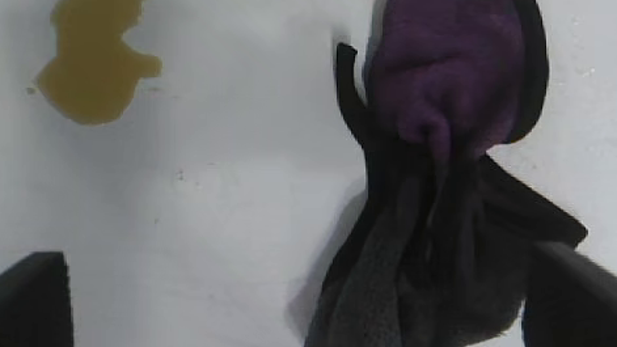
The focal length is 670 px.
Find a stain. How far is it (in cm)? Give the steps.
Location: (94, 71)
Endpoints: (57, 34), (158, 58)
Size in the image = √((158 − 57)² + (58 − 34)²) = 104 px
Physical size ≈ 4.8 cm
Depth = focal length × physical size / size in the image = 670 × 4.8 / 104 = 30.9 cm
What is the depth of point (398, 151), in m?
0.255
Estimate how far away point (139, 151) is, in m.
0.291
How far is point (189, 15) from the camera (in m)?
0.283
